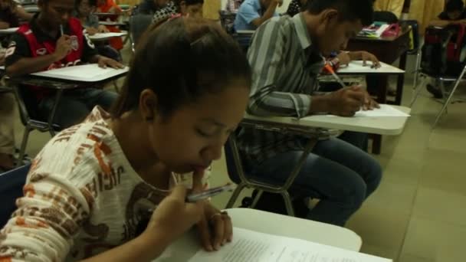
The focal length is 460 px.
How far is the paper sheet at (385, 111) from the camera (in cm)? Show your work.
Opposite edges: (354, 115), (409, 115)
Real span: about 18.9 cm
Span in the image = 409 - 354 = 55 px
Distance = focal length * real span / span in the image = 460 * 18.9 / 55 = 158.1 cm
